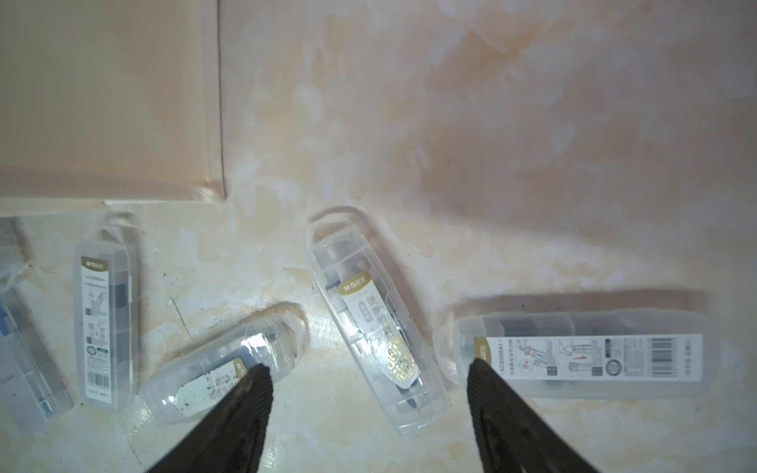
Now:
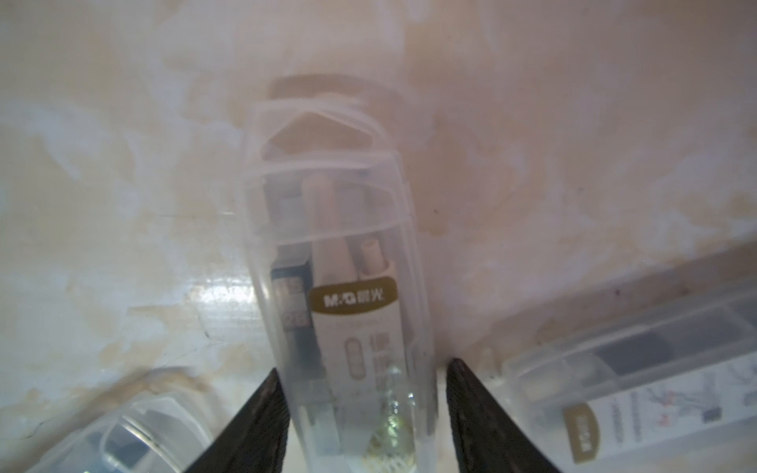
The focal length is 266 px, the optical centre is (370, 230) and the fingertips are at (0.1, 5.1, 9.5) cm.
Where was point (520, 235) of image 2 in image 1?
[468, 264]
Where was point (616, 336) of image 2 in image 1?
[510, 315]
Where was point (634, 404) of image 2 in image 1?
[510, 347]
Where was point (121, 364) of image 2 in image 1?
[269, 296]
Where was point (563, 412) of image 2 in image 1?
[473, 339]
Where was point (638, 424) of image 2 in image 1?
[512, 362]
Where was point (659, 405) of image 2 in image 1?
[523, 353]
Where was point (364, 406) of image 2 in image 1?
[377, 334]
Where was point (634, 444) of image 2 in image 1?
[509, 375]
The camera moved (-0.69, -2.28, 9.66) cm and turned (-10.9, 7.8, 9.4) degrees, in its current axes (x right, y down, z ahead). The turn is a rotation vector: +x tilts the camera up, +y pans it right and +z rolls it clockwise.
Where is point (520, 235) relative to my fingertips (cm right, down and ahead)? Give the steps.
Same point in image 1: (468, 264)
Lens distortion: small
Corrected for the turn = (468, 264) rotated by (10.9, -7.8, -9.4) degrees = (429, 200)
Parallax in x = 429 - 520 = -91 px
Pixels from centre = 429 - 370 = 59 px
Depth = (focal length * move right - pixels from centre * move ahead) / parallax = (266 * (-0.69) - 59 * 9.66) / (-91) = (-183.54 - 569.94) / (-91) = -753.48 / (-91) = 8.3 cm
Right of the camera = (x - centre x) * depth / focal length = (520 - 370) * 8.3 / 266 = 4.7 cm
Down from the camera = (y - centre y) * depth / focal length = (235 - 230) * 8.3 / 266 = 0.2 cm
Offset = (right, down, depth) - fingertips = (4.7, 0.2, 8.3) - (0.1, 5.1, 9.5) = (4.6, -4.9, -1.2) cm
Would the fingertips close on that exact spot? no
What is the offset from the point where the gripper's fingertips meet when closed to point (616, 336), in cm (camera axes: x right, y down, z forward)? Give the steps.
Same point in image 1: (510, 315)
Lens distortion: small
Corrected for the turn = (510, 315) rotated by (10.9, -7.8, -9.4) degrees = (470, 240)
Parallax in x = 470 - 616 = -146 px
Pixels from centre = 470 - 370 = 100 px
Depth = (focal length * move right - pixels from centre * move ahead) / parallax = (266 * (-0.69) - 100 * 9.66) / (-146) = (-183.54 - 966) / (-146) = -1149.54 / (-146) = 7.9 cm
Right of the camera = (x - centre x) * depth / focal length = (616 - 370) * 7.9 / 266 = 7.3 cm
Down from the camera = (y - centre y) * depth / focal length = (336 - 230) * 7.9 / 266 = 3.1 cm
Offset = (right, down, depth) - fingertips = (7.3, 3.1, 7.9) - (0.1, 5.1, 9.5) = (7.2, -2.0, -1.6) cm
Would the fingertips close on that exact spot? no
